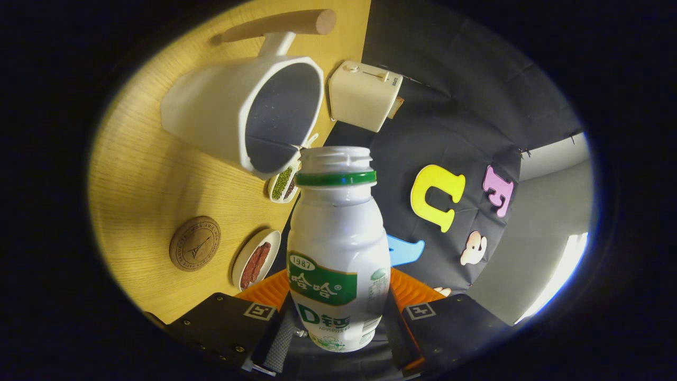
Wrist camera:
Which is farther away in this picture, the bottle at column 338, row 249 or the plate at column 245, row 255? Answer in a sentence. The plate sits farther back.
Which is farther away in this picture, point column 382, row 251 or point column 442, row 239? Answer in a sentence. Point column 442, row 239 sits farther back.
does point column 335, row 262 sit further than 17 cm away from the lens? no
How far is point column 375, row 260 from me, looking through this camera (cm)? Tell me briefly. Close to 7.9 cm.
